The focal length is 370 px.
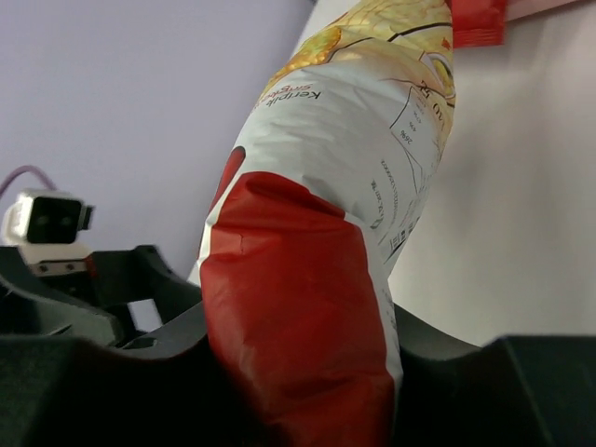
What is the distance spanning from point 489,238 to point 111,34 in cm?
71.9

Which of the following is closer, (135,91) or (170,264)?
(135,91)

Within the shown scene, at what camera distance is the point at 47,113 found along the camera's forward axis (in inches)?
24.88

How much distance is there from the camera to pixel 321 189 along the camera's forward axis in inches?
3.52

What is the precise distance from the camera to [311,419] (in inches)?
2.49

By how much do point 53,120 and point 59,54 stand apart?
113mm

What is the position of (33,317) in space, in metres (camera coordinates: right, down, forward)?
(-0.164, 0.055, 0.221)

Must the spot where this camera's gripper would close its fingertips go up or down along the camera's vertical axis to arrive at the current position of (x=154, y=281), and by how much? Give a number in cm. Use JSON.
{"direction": "down", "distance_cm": 2.9}

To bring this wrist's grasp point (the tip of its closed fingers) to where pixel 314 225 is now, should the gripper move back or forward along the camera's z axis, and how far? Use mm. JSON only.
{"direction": "back", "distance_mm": 70}

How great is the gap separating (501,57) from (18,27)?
0.722 m

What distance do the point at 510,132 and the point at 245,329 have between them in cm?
28.9

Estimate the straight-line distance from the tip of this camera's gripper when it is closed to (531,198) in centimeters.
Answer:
19.2

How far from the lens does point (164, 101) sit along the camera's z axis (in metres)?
0.718

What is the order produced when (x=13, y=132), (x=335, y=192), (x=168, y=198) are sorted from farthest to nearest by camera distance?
1. (x=168, y=198)
2. (x=13, y=132)
3. (x=335, y=192)

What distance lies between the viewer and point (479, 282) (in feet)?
0.836

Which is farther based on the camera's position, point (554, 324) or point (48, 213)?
point (48, 213)

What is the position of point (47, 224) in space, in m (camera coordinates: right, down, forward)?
(-0.207, -0.002, 0.295)

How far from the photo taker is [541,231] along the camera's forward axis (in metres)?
0.234

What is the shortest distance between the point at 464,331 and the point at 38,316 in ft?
0.900

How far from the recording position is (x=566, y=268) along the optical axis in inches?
8.42

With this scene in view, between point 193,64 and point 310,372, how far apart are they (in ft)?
2.578

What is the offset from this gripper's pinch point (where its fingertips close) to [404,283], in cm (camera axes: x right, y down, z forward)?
(8.8, 2.8, 15.8)

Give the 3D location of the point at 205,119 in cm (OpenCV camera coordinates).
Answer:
(-20.2, -22.6, 76.2)

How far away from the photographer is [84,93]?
0.653 metres

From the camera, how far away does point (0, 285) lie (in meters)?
0.225

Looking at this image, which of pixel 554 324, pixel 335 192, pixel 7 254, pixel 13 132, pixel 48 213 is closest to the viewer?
pixel 335 192

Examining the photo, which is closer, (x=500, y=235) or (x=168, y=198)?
(x=500, y=235)
